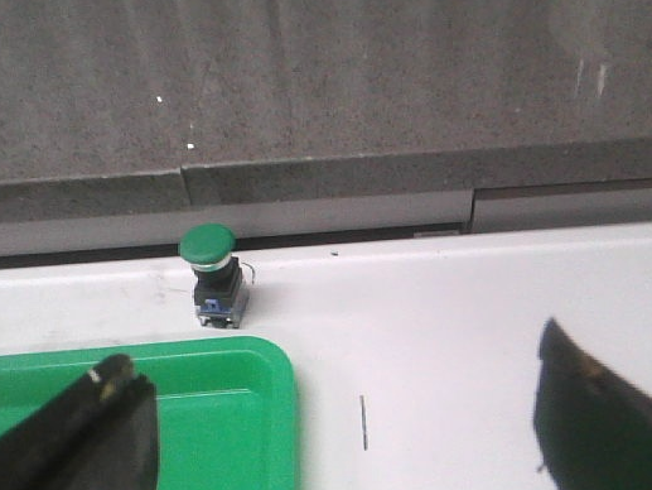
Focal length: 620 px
how far ahead along the gripper direction is the green tray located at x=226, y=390
[mm]
Approx. 252 mm

Sideways move to line up with the green button, please. [mm]
87 mm to the left

Sideways distance, fingertips to the green tray? [mm]
73 mm to the left

In gripper-forward terms, how far away is the green button from the tips? [mm]
Approx. 292 mm

